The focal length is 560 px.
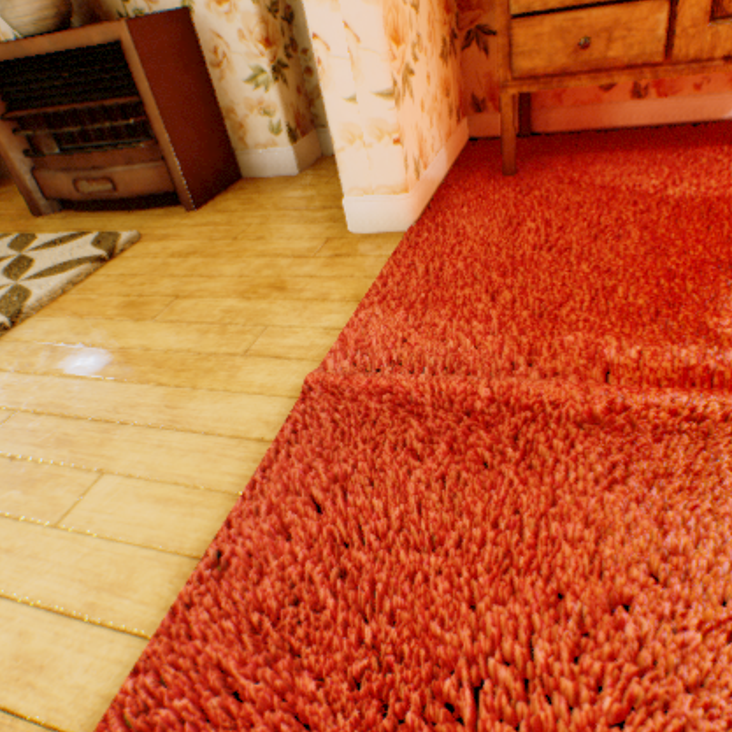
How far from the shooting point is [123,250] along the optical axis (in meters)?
2.77

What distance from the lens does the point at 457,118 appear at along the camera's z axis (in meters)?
2.91

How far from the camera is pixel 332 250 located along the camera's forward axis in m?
2.33

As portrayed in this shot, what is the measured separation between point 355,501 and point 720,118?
108 inches

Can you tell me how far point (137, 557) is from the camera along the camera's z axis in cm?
123

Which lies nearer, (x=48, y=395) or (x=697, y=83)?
(x=48, y=395)

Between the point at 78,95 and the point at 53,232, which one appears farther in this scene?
the point at 53,232

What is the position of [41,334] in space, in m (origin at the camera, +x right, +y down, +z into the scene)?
(-1.23, -0.12, 2.18)

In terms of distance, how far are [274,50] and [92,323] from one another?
1794 millimetres

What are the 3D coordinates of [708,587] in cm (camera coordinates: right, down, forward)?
(57, 36, 91)

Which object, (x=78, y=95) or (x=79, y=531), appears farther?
(x=78, y=95)

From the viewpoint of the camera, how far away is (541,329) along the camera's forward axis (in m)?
1.58

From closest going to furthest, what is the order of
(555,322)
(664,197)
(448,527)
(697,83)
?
1. (448,527)
2. (555,322)
3. (664,197)
4. (697,83)

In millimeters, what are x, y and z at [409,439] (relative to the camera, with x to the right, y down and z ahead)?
(105, 170, 1312)

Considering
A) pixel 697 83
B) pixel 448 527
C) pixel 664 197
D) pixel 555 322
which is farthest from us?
pixel 697 83

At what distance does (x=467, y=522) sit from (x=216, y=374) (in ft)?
3.14

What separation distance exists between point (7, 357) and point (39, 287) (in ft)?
1.71

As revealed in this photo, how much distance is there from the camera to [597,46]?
6.90 ft

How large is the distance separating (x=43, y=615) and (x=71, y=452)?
0.51m

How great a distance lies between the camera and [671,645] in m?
0.86

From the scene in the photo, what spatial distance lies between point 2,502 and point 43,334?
3.02 feet

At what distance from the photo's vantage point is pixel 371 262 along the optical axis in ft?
7.14

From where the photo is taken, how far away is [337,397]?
150cm
